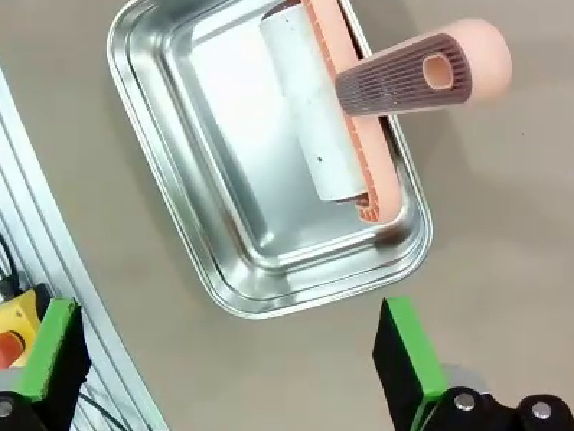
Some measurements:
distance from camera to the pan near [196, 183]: 29.9 centimeters
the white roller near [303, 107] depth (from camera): 25.6 centimeters
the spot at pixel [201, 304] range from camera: 35.0 centimeters
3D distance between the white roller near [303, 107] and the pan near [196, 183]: 8.3 centimeters
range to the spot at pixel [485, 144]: 28.2 centimeters
